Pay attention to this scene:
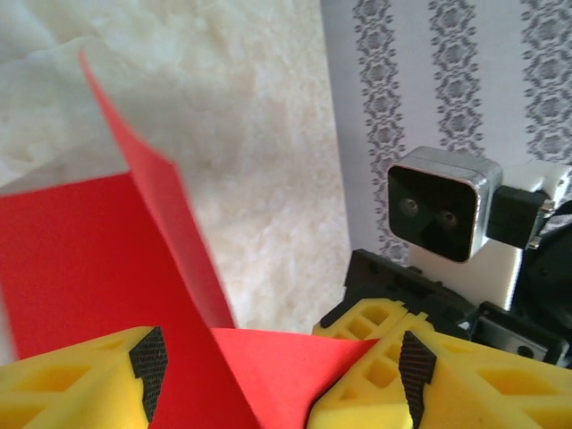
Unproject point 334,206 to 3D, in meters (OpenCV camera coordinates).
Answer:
(0.095, -0.019, 0.615)

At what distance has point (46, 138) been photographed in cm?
19.7

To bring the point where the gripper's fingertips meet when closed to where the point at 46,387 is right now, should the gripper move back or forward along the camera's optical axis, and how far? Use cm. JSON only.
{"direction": "back", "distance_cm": 2.4}

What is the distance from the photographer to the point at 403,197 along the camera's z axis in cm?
16.2

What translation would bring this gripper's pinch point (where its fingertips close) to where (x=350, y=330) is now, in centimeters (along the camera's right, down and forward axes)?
(3.1, 1.6, 6.3)

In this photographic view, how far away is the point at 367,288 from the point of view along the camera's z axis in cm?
17.1

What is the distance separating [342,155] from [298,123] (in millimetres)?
245

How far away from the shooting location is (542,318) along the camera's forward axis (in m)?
0.206

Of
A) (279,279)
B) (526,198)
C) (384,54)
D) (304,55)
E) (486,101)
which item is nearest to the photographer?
(526,198)

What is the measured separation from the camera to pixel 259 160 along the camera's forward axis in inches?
15.84

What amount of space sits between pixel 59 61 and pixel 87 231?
0.102m

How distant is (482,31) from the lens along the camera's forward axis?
584 millimetres

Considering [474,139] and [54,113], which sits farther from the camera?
[474,139]

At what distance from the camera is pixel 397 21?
2.095ft

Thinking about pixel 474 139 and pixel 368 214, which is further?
pixel 368 214

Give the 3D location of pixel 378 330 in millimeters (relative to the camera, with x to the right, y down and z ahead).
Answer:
(42, 48, 148)

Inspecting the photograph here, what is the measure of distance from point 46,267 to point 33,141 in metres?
0.069

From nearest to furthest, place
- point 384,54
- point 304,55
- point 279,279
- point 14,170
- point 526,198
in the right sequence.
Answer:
point 526,198 < point 14,170 < point 279,279 < point 304,55 < point 384,54

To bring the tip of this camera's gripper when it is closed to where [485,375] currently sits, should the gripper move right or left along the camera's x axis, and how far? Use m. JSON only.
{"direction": "right", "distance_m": 0.040}

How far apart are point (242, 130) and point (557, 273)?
0.294m

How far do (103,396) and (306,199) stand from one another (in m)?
0.455

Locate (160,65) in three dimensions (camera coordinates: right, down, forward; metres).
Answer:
(-0.095, -0.120, 0.277)

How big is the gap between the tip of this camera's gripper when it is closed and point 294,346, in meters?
0.025

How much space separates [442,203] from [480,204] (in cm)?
1.5

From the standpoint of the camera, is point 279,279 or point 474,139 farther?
point 474,139

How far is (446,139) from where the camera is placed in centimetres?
63.7

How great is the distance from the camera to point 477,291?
17.0 centimetres
